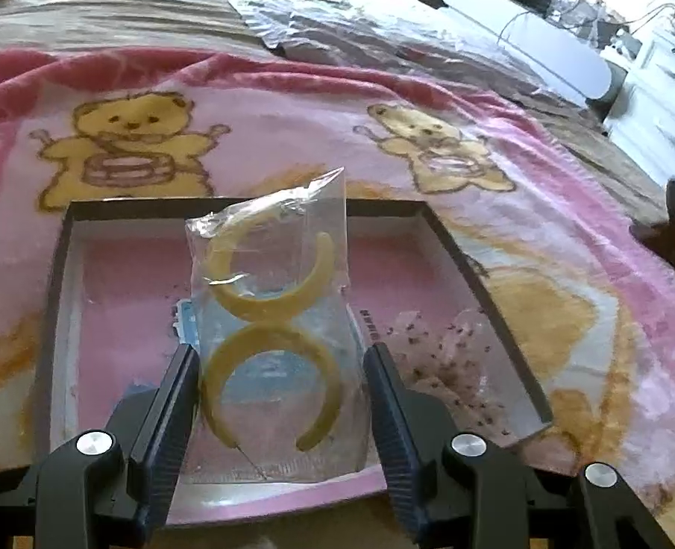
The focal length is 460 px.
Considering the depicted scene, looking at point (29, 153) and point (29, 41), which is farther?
point (29, 41)

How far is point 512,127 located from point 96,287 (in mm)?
681

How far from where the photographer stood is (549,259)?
1.523 ft

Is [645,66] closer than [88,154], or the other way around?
[88,154]

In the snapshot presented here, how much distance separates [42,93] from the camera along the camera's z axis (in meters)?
0.419

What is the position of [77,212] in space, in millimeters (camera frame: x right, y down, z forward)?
(-186, -44, 290)

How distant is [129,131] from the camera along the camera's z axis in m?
0.422

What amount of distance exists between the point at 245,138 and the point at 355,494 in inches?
14.89

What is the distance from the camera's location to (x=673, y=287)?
20.12 inches

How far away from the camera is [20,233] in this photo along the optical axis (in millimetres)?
297

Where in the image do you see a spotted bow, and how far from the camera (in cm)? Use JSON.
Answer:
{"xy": [437, 347], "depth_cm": 29.8}

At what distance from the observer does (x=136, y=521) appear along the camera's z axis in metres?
0.062

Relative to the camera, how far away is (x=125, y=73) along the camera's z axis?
48.8cm

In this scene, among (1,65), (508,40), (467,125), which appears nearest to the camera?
(1,65)

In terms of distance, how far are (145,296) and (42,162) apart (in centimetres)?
19.6

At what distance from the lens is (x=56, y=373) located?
22.0 centimetres

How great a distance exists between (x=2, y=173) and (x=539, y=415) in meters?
0.482

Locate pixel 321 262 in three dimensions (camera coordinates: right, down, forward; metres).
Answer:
(-0.004, -0.003, 0.126)

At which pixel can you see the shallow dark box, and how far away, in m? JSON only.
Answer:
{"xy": [60, 309], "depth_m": 0.247}
